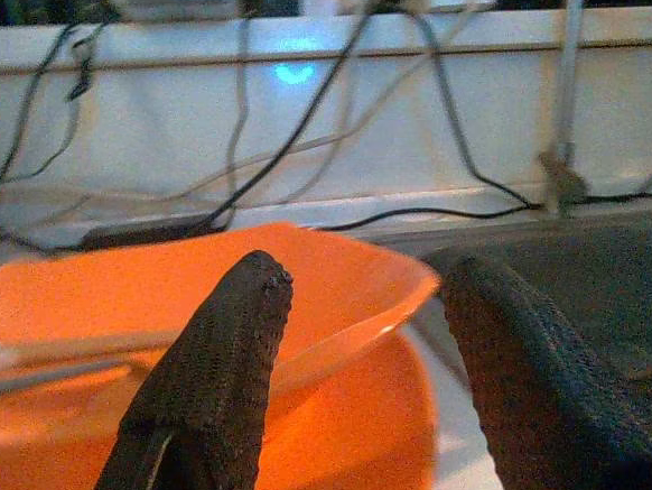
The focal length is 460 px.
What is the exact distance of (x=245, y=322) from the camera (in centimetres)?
7.6

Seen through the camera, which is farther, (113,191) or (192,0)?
(113,191)

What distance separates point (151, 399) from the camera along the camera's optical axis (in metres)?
0.063

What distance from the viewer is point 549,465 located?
63mm

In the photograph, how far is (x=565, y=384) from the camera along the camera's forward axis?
0.062 m

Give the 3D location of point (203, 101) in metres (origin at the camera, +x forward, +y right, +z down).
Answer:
(0.490, -0.132, -0.155)

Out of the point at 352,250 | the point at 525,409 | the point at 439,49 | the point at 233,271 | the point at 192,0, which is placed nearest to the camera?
the point at 525,409

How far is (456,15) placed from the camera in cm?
47.1

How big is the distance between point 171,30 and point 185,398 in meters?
0.482

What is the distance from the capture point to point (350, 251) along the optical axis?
8.79 inches

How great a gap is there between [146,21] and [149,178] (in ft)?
0.518

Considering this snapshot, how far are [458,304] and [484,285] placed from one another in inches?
0.48

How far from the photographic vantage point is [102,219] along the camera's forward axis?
0.503m

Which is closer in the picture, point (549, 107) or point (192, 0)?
point (192, 0)

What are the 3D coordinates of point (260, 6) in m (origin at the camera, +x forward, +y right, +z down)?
(0.523, -0.075, -0.275)

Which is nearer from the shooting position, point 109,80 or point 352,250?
point 352,250

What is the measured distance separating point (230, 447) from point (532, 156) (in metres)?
0.578

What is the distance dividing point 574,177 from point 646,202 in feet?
0.532

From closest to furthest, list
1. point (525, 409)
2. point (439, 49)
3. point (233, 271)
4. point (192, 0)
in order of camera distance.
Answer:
point (525, 409)
point (233, 271)
point (192, 0)
point (439, 49)

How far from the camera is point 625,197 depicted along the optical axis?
22.84 inches

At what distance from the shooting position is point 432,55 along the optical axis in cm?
50.0

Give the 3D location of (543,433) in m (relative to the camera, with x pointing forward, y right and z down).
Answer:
(0.064, 0.031, 0.027)
